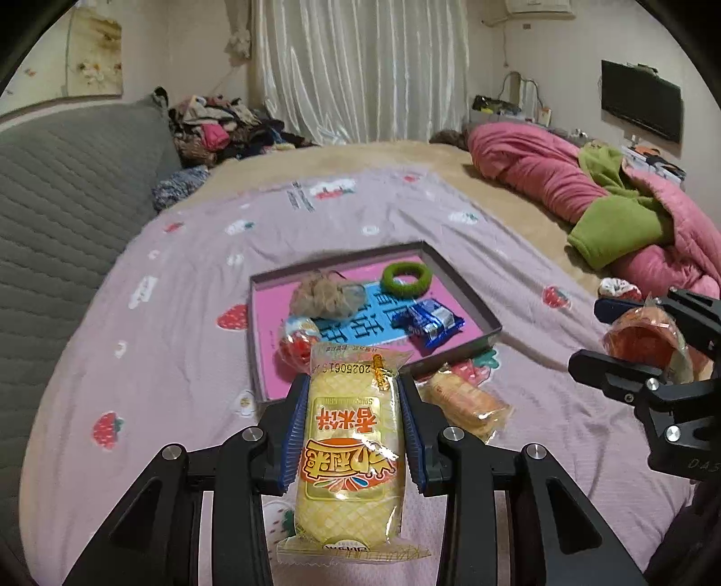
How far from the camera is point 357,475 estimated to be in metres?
0.084

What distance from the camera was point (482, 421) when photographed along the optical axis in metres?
0.231

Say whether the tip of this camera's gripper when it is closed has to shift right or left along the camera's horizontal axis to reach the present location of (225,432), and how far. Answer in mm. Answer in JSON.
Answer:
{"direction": "left", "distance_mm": 140}

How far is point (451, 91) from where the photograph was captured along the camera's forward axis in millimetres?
2175

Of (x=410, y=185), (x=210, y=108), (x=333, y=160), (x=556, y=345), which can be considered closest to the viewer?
(x=556, y=345)

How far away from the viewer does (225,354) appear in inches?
13.23

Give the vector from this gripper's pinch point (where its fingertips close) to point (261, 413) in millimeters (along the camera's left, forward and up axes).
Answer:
(104, 150, -81)

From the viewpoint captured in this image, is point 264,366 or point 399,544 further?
point 264,366

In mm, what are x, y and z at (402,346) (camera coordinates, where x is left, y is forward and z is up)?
(-57, 342, -47)

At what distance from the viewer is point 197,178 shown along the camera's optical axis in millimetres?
1022

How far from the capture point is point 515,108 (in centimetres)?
216.6

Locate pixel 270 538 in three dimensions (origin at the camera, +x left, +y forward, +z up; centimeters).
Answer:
(7.6, 17.4, -20.2)

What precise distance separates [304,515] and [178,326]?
395 mm

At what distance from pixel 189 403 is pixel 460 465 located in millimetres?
320

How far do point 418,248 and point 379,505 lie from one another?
449mm

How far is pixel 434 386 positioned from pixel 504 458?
0.211 m

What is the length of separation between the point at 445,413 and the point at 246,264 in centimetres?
40.6

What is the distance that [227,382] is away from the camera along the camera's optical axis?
305 mm

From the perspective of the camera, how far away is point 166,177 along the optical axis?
3.302ft

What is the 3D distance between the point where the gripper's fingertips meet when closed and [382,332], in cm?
23.3

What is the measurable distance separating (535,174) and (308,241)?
0.728 metres

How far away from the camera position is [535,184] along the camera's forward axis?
0.678m

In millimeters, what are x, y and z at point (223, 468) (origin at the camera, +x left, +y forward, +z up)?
(37, 62, -44)

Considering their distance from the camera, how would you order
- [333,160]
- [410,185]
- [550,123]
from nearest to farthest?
[410,185], [333,160], [550,123]

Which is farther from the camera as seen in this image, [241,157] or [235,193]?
[241,157]

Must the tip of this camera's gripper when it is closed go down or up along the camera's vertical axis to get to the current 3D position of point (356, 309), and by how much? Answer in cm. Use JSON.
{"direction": "up", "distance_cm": 3.5}

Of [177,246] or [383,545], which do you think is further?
[177,246]
